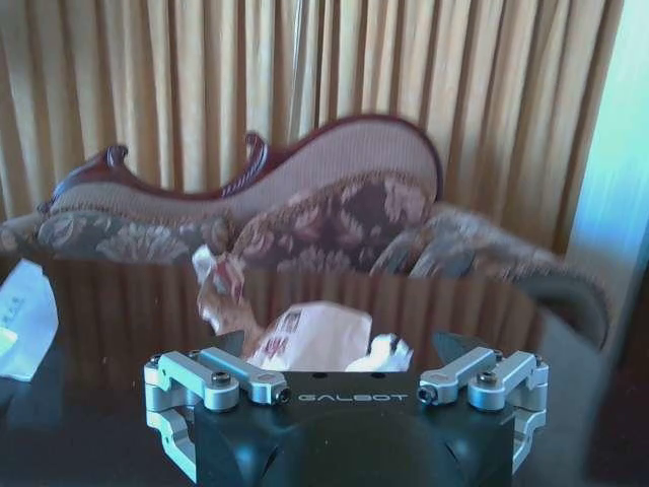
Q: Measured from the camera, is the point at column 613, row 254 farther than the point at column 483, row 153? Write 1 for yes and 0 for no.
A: 0
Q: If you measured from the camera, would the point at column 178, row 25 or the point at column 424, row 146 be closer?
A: The point at column 424, row 146, by the look of it.
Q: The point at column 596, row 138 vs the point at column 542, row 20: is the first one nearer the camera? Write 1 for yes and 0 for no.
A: 1
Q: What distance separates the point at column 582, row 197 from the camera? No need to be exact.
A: The depth is 1.9 meters.
